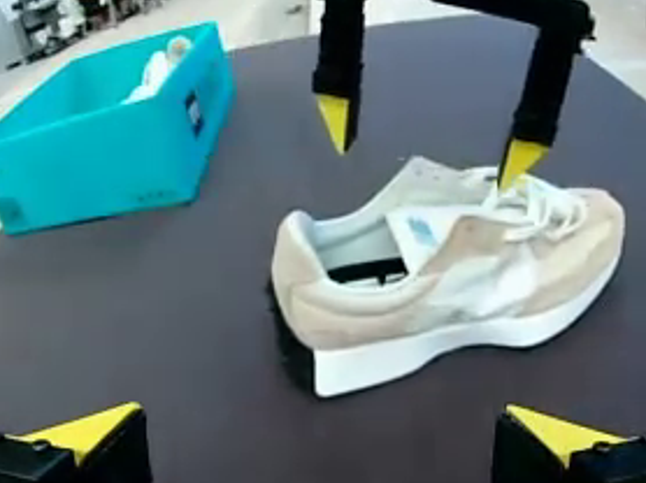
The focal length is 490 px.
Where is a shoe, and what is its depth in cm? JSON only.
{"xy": [451, 263], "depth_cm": 28.6}
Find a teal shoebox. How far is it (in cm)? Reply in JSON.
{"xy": [75, 156], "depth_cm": 52.4}
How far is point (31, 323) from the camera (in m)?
0.439
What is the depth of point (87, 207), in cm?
57.1
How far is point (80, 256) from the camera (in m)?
0.523
